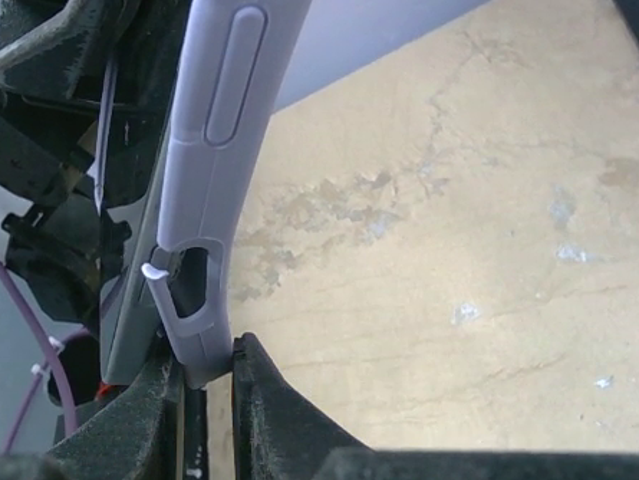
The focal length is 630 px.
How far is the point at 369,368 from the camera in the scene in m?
0.389

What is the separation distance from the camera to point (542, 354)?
352 mm

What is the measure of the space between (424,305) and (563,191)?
0.114 meters

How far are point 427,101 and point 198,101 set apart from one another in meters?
0.497

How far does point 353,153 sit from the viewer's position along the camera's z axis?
55.2cm

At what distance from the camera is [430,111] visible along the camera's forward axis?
1.791 feet

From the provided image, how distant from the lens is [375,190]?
1.660 ft

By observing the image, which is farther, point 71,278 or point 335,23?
point 335,23

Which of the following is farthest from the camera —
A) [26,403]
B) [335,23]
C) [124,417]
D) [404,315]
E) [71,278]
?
[335,23]

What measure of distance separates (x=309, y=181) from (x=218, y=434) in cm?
23.7

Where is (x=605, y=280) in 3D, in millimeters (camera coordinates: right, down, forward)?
(154, 23, 369)

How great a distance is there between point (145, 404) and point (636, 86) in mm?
460

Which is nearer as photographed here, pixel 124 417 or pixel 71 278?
pixel 124 417

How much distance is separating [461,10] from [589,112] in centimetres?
23.2

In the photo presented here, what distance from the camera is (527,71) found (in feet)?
1.736

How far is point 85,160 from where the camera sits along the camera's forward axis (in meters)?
0.286

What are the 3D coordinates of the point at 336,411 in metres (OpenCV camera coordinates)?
(0.009, 0.103, 0.376)

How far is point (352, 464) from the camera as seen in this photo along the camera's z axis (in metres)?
0.035

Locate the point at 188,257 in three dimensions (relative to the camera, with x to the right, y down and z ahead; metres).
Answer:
(-0.021, 0.003, 0.100)

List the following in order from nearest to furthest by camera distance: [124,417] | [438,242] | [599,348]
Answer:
[124,417], [599,348], [438,242]

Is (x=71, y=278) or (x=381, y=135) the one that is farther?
(x=381, y=135)

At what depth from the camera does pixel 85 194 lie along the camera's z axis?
384 millimetres

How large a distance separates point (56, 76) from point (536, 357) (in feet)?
0.951
